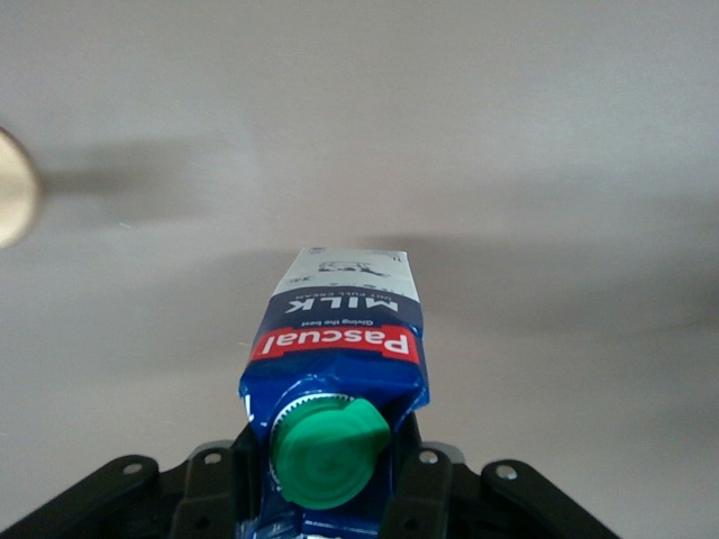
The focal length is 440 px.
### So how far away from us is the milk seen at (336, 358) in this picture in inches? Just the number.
5.3

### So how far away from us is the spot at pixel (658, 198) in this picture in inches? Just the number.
16.6

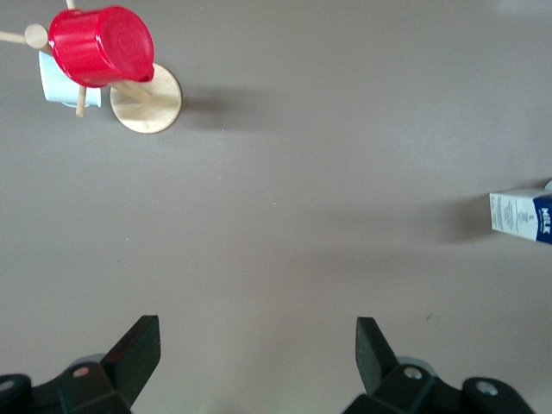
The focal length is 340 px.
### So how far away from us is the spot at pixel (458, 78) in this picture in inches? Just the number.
24.1

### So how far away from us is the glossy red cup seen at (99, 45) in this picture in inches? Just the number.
12.0

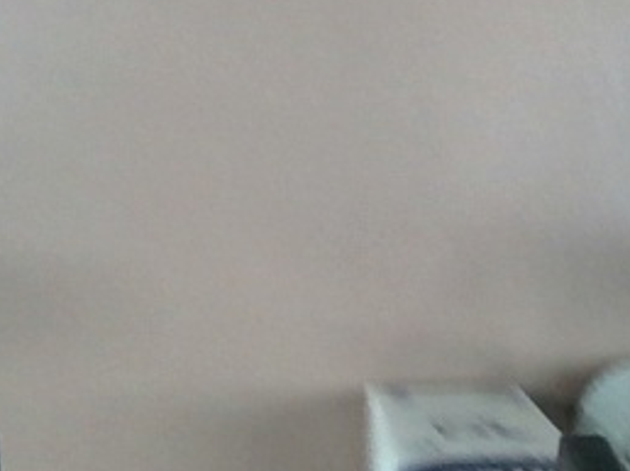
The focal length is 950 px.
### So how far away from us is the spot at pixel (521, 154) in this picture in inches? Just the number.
17.7

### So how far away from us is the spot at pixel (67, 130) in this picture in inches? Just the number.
17.3

